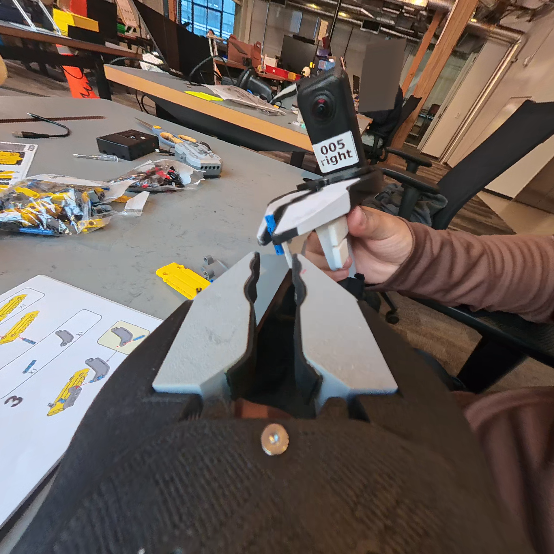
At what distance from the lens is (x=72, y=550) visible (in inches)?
1.45

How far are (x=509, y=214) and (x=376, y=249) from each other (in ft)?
17.411

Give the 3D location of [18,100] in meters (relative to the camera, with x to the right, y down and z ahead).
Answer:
(-0.582, -0.398, 0.524)

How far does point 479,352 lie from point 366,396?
0.431 metres

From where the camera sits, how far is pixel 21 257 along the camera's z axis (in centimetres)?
21.3

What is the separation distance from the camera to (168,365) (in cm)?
6.9

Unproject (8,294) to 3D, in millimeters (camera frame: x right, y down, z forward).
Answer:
(-211, 14, 183)

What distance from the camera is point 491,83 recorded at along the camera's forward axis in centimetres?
463.5

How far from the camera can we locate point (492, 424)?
18.8cm

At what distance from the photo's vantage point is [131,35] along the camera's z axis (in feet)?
13.546

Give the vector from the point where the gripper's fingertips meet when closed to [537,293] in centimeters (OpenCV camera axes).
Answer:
(29.1, 3.3, 10.7)

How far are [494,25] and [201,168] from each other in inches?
291.74

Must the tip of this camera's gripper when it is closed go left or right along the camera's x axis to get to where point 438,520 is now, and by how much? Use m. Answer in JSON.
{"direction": "right", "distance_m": 0.028}

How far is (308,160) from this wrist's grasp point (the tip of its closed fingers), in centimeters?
71.6

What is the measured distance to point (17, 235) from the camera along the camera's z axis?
0.759 feet

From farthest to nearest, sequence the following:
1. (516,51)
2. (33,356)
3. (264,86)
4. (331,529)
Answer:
(516,51), (264,86), (33,356), (331,529)

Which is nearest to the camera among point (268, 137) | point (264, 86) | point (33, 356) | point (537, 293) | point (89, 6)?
point (33, 356)

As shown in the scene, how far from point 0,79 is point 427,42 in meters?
6.841

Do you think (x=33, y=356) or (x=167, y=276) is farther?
(x=167, y=276)

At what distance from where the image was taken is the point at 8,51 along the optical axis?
4.191 feet

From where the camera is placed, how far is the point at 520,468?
15.2 centimetres

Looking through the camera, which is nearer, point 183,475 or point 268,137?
point 183,475

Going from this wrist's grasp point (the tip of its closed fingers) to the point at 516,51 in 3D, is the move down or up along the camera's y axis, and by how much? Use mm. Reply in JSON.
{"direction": "up", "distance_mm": 4219}

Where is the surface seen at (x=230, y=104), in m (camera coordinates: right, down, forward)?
(-0.135, -0.495, 0.668)

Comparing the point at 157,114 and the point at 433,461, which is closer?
the point at 433,461

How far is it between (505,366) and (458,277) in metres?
0.209

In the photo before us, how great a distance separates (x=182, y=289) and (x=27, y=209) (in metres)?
0.175
